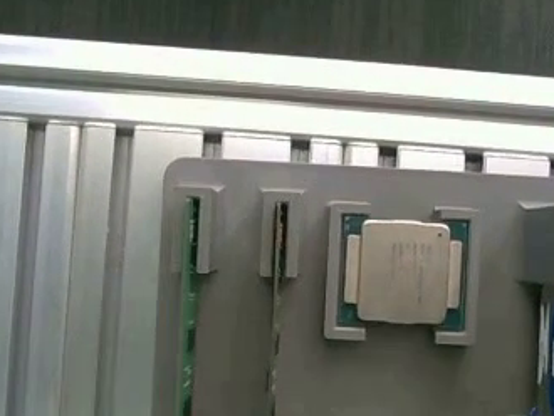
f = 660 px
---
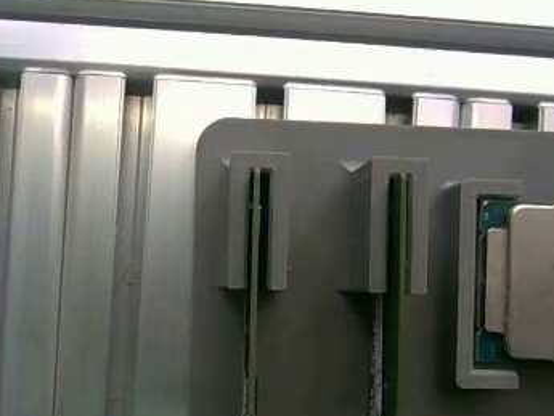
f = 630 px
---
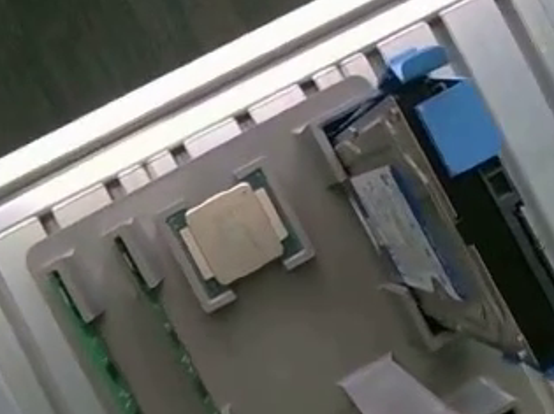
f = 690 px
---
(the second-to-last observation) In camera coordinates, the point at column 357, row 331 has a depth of 184 millimeters.
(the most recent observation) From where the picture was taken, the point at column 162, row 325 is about 364 millimeters away.
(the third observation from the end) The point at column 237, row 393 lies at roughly 286 millimeters from the camera.
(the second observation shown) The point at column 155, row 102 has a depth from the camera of 192 millimeters.
